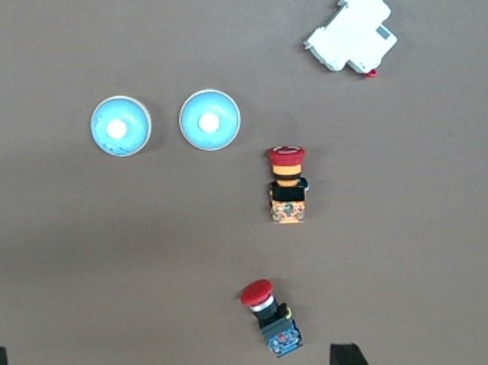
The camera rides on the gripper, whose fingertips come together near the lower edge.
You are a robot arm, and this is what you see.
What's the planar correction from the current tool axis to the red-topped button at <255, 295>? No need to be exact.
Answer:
Right by 7 centimeters, then down by 14 centimeters
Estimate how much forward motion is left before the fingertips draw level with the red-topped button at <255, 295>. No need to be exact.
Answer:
40 centimeters
